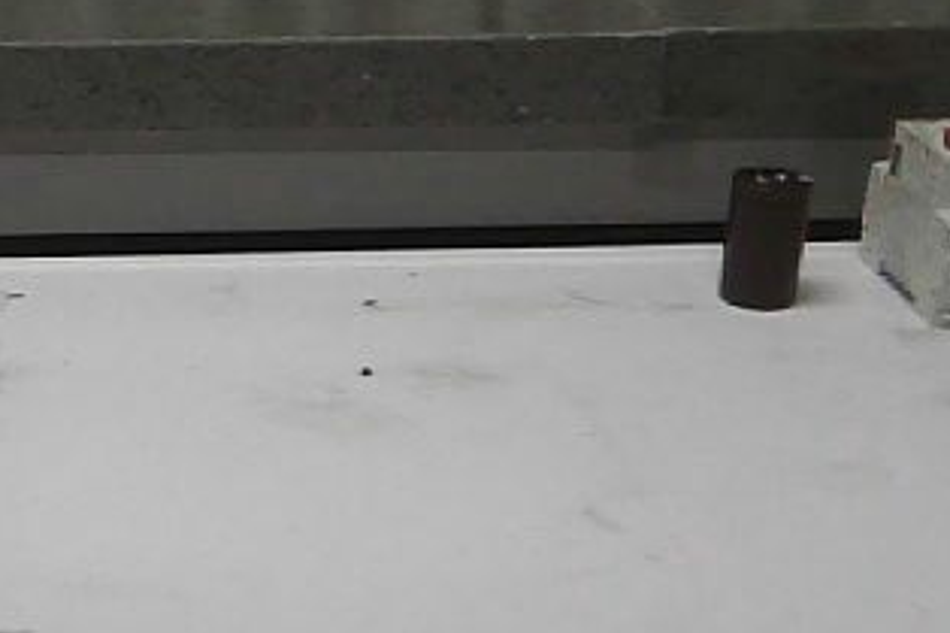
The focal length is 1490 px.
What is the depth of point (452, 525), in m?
0.451
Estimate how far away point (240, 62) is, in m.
0.621
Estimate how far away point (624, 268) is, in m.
0.637
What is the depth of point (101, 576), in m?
0.430
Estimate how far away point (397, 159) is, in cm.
65.6
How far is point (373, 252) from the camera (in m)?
0.659
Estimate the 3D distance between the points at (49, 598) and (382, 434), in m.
0.139
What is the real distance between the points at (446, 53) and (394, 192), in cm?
7.1
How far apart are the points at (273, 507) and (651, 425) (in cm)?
13.7
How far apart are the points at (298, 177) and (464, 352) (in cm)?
13.9
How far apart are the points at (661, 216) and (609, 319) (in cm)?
9.9
